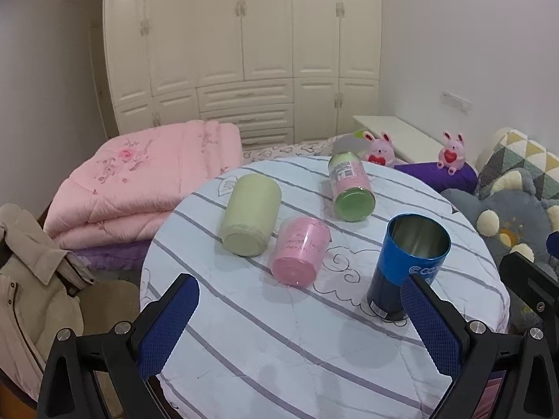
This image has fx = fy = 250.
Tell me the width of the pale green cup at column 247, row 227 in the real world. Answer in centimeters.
7.0 centimeters.
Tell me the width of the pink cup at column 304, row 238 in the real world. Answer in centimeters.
5.7 centimeters.
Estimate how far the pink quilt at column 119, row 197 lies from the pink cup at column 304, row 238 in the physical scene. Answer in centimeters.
79.3 centimeters.
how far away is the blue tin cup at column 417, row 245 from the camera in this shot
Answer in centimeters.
23.3 centimeters.
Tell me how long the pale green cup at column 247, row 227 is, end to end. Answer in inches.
4.8 inches.
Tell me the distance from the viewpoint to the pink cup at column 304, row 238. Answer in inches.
11.1 inches.
